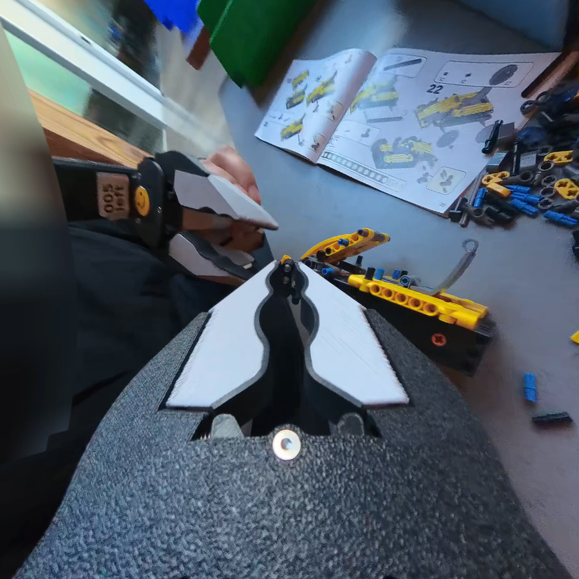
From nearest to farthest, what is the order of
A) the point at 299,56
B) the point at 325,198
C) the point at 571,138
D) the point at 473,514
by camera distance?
the point at 473,514, the point at 571,138, the point at 325,198, the point at 299,56

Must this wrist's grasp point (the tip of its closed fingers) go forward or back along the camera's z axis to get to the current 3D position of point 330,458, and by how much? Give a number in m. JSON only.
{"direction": "back", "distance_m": 0.103}

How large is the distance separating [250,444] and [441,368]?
0.584ft

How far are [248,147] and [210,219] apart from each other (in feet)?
0.974

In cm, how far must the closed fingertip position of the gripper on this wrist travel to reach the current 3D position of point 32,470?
25.9

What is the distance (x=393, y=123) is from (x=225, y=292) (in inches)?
11.44

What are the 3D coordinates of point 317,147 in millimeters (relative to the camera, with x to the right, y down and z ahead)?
(35, -179, 308)

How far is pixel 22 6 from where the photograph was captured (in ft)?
10.300

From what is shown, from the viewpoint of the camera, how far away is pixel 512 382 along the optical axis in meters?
0.155

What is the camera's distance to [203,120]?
2.806 metres

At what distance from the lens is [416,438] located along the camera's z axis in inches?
2.23

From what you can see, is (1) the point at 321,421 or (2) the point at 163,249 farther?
(1) the point at 321,421

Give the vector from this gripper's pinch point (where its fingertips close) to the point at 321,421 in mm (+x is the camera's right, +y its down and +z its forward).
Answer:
(42, 183, 160)

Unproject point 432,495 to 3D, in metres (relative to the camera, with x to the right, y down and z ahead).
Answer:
(0.026, 0.038, 0.045)

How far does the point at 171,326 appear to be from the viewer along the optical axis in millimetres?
310

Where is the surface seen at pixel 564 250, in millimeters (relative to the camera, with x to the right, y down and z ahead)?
(170, -24, 151)

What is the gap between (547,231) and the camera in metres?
0.157

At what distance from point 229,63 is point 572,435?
0.594 metres

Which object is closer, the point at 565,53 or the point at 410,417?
the point at 410,417

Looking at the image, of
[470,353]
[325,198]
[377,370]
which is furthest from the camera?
[325,198]

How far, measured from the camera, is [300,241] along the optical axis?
308mm

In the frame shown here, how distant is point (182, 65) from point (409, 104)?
5238 mm

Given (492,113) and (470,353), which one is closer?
(470,353)

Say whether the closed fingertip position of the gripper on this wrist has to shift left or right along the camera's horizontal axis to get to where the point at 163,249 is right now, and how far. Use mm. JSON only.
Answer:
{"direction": "left", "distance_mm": 114}

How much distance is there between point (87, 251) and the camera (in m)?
0.293

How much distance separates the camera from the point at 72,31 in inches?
135.24

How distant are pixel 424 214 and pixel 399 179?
46 millimetres
